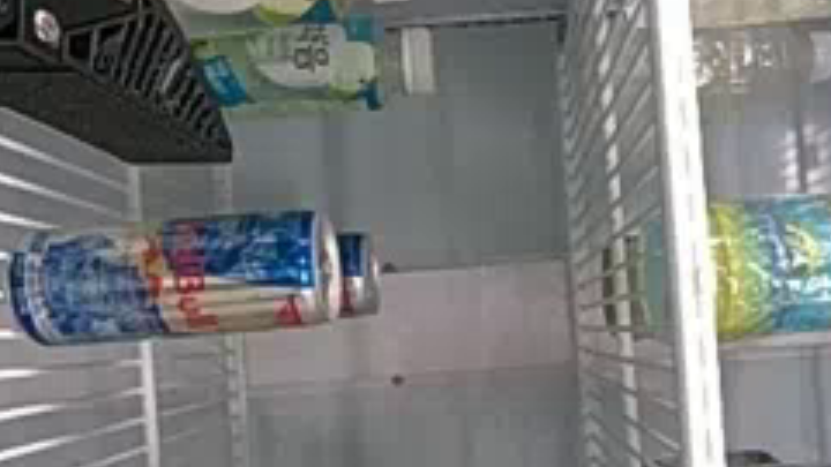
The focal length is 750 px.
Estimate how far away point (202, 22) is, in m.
0.327
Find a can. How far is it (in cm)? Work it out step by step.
Pixel: (209, 275)
Endpoints: (169, 223), (178, 334)
Span in the image = √((178 - 169)² + (334 - 223)²) = 111 px
True span ≈ 4.7 cm
Distance from the camera = focal length · true span / span in the image = 750 · 4.7 / 111 = 31.8 cm
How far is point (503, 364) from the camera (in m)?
0.607
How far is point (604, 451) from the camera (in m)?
0.528
